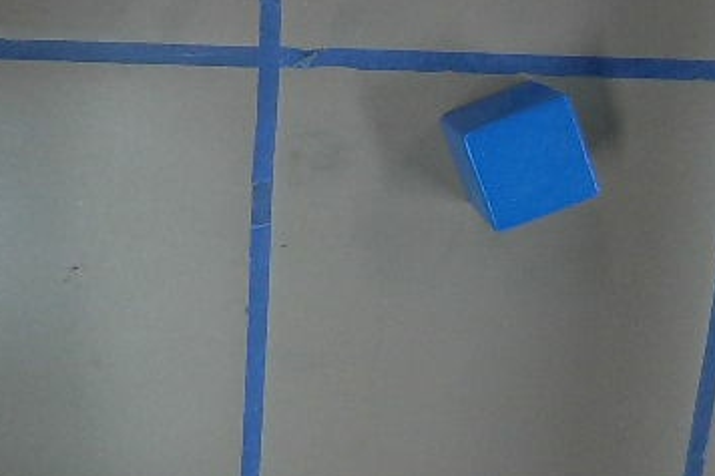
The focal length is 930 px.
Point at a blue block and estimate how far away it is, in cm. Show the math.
Position in the image: (517, 143)
Edges: (498, 92), (544, 216)
Apparent size = sqrt((544 - 498)^2 + (216 - 92)^2) = 132 px
Physical size ≈ 6.3 cm
Depth = focal length * physical size / apparent size = 930 * 6.3 / 132 = 44.4 cm
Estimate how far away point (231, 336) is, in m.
0.48
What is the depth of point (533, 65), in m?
0.45
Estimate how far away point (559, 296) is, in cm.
47.5
